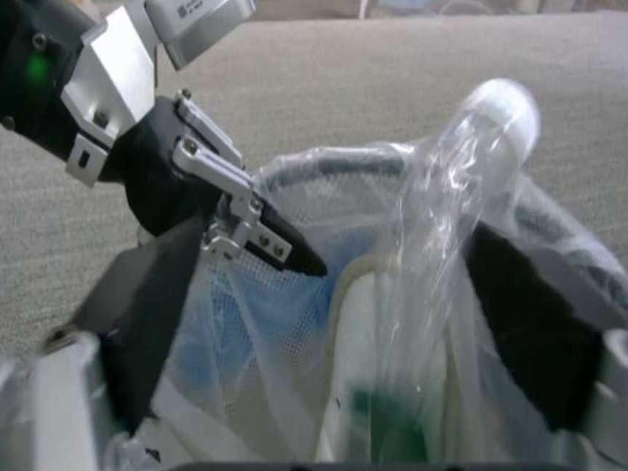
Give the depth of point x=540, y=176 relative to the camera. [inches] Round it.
Approximately 40 inches
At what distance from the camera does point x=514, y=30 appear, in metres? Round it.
Approximately 2.31 metres
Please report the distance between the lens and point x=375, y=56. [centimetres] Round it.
Approximately 177 centimetres
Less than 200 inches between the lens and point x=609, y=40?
Yes
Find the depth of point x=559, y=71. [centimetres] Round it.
Approximately 171 centimetres
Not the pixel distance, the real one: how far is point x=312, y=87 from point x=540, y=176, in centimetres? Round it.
Approximately 85 centimetres
